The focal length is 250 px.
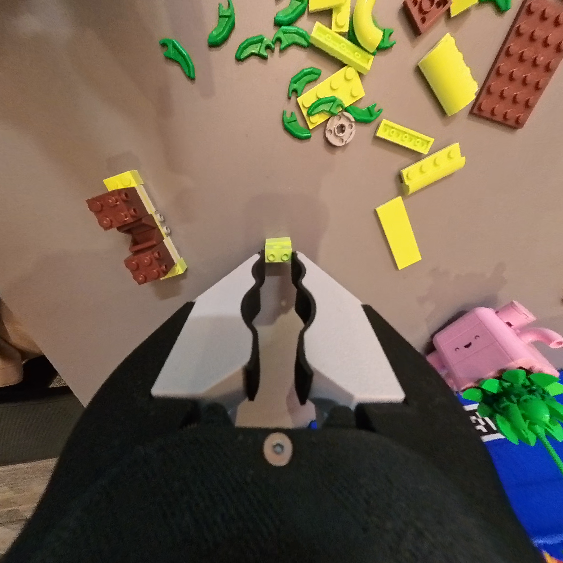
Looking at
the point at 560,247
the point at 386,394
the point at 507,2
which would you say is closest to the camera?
the point at 386,394

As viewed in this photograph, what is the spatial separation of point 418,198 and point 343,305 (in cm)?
10.9

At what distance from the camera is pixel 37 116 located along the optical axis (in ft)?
0.420

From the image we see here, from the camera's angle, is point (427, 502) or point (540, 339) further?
point (540, 339)

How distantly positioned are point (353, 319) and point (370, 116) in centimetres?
11.5

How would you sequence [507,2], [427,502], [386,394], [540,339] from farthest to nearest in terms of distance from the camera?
1. [540,339]
2. [507,2]
3. [386,394]
4. [427,502]

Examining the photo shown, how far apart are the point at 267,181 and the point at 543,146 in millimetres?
164

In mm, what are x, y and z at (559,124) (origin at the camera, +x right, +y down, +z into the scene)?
(159, -90, 142)

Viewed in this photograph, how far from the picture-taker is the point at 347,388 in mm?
66

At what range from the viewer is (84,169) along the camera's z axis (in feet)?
0.460

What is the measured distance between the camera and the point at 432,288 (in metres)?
0.187

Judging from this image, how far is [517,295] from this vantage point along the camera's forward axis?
193 mm

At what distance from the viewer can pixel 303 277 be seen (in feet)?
0.360

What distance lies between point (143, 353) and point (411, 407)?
7.4 centimetres

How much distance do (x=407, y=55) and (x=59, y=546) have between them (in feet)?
0.667

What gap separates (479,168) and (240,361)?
0.586ft

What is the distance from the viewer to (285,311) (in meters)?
0.190

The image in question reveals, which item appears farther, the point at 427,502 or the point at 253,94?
the point at 253,94

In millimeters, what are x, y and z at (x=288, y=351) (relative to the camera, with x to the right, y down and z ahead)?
(6, 57, 207)

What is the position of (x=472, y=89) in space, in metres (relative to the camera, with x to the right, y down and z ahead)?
(0.097, -0.098, 0.126)

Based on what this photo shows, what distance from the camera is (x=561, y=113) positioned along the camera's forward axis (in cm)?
14.0

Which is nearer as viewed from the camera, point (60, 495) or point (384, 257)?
point (60, 495)

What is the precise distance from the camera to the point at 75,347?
19.4 centimetres
